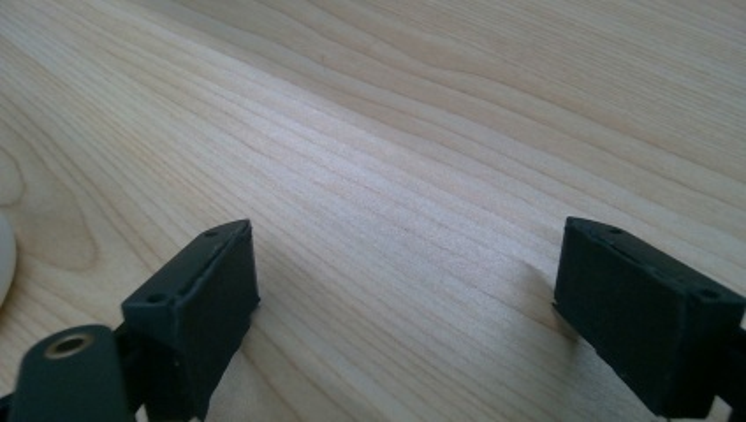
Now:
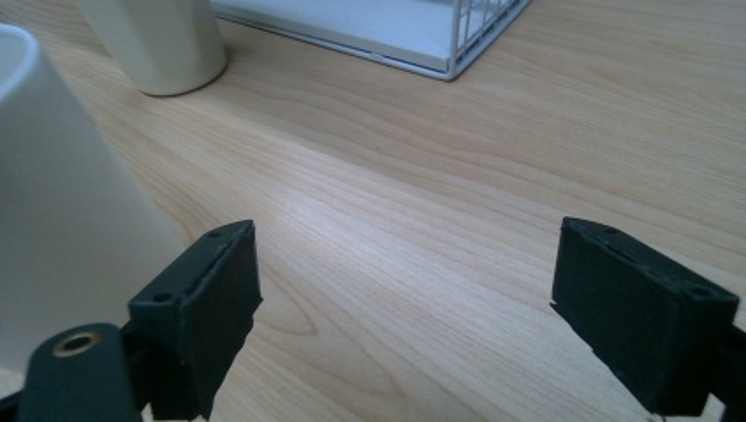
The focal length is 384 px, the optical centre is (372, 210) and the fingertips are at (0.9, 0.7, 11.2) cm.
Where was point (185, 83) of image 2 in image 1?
out of view
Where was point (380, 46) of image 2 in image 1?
out of view
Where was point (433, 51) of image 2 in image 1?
out of view
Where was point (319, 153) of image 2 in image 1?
[236, 63]
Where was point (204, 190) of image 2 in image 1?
[58, 109]
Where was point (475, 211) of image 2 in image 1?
[456, 162]
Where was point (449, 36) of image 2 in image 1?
out of view
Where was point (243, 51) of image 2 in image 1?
out of view
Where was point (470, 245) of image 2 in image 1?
[444, 214]
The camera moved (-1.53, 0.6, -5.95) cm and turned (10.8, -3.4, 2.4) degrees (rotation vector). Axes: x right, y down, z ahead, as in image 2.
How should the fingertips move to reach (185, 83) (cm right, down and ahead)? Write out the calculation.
Same point in image 1: out of view, so can't triangulate
Depth by eye ≈ 26.4 cm
Right of the camera ≈ -13.0 cm
Down from the camera ≈ -8.8 cm
From the fingertips = (right, down, depth) − fingertips = (-13.0, -8.8, 26.4) − (0.9, 0.7, 11.2) = (-13.9, -9.5, 15.2) cm
Between the fingers? no
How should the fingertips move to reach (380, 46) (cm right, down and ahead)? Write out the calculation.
Same point in image 1: out of view, so can't triangulate
Depth by eye ≈ 26.6 cm
Right of the camera = (x − centre x) × depth ÷ focal length = (380 − 372) × 26.6 ÷ 384 = 0.6 cm
Down from the camera = (y − centre y) × depth ÷ focal length = (46 − 210) × 26.6 ÷ 384 = -11.4 cm
From the fingertips = (right, down, depth) − fingertips = (0.6, -11.4, 26.6) − (0.9, 0.7, 11.2) = (-0.3, -12.1, 15.4) cm
Between the fingers? no
